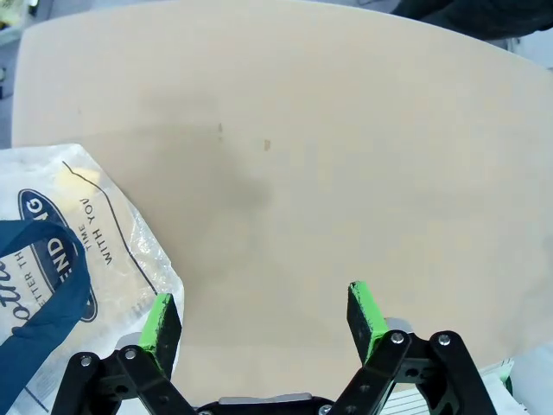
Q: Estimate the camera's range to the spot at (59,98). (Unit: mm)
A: roughly 329 mm
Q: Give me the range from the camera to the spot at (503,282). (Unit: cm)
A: roughly 43.3 cm
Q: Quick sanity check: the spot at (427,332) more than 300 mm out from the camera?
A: yes
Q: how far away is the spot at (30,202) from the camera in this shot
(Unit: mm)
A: roughly 237 mm
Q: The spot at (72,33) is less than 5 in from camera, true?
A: no
